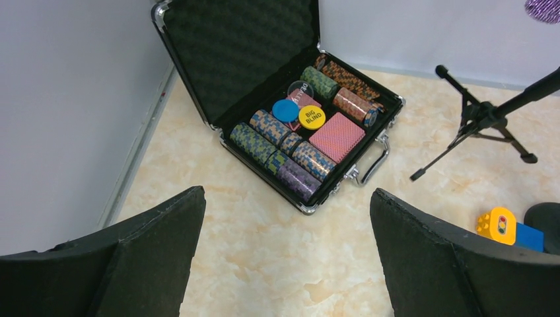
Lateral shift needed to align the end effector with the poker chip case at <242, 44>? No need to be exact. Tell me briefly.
69 mm left or so.

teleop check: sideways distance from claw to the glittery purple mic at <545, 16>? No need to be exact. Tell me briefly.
247 mm right, roughly.

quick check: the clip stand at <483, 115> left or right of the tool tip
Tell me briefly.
Right for the clip stand at <483, 115>.

